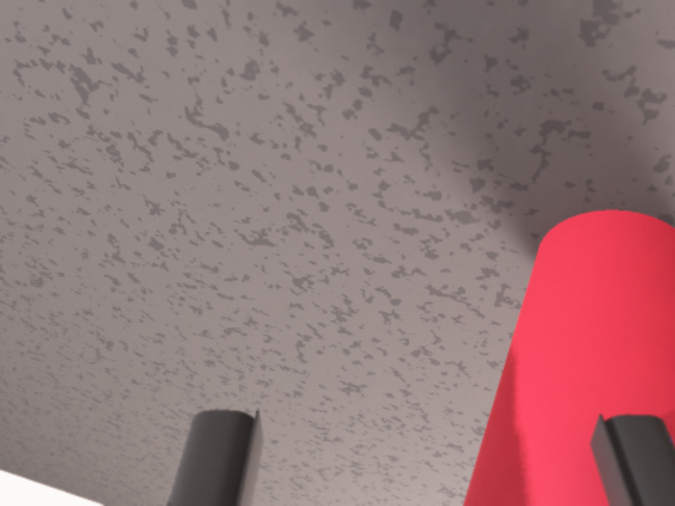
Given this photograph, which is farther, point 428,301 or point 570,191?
point 428,301

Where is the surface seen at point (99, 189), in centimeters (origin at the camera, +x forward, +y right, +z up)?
(27.6, -10.2, 2.7)

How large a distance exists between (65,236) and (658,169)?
0.876 ft

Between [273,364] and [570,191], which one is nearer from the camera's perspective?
[570,191]

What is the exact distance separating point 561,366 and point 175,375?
305mm

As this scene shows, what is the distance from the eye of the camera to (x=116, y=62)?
21.6cm

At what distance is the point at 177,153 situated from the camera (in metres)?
0.242

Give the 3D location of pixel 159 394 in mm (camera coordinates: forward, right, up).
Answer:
(446, -124, -99)

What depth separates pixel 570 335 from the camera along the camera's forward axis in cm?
16.5

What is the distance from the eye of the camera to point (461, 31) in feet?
0.543

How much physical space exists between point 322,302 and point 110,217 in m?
0.104

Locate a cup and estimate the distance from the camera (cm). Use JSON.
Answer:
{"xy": [608, 360], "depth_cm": 15.5}

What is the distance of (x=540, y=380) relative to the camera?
16.0 centimetres

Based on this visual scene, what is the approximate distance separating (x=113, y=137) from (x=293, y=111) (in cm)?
8.2

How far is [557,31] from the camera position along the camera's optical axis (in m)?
0.157

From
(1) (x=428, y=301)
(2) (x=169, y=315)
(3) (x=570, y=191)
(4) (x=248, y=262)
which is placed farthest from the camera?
(2) (x=169, y=315)

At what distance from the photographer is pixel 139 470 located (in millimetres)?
625

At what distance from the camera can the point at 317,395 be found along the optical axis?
36.9 centimetres
